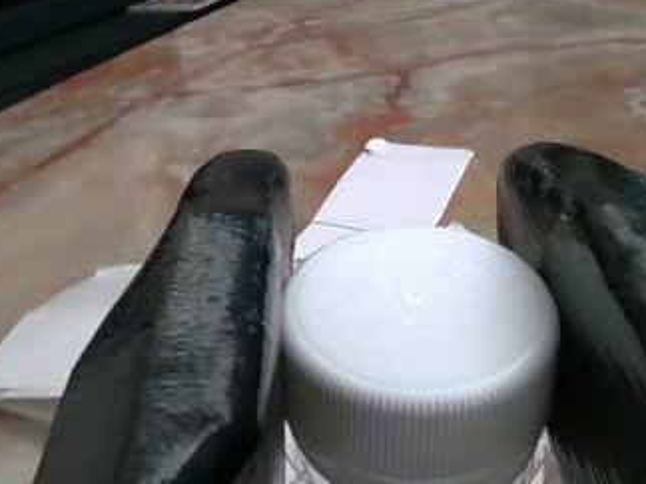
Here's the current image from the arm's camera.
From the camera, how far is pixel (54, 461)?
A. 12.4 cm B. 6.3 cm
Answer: B
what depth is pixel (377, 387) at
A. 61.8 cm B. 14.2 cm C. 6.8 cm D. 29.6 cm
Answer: C
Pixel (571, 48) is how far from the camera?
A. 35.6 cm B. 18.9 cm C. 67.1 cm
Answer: C
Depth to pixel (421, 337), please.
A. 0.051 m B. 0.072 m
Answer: B
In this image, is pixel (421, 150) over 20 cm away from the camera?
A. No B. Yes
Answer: B
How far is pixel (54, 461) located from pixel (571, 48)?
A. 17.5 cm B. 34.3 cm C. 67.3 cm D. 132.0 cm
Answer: C
